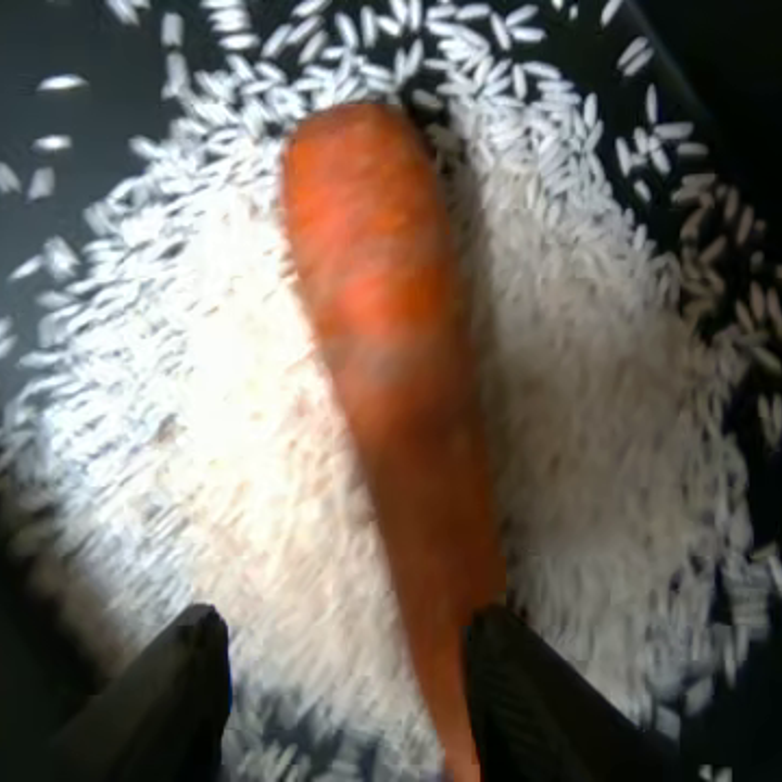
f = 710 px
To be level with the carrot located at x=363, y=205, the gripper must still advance 42 millimetres.
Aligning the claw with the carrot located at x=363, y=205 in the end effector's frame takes 5 millimetres right and 50 millimetres up.
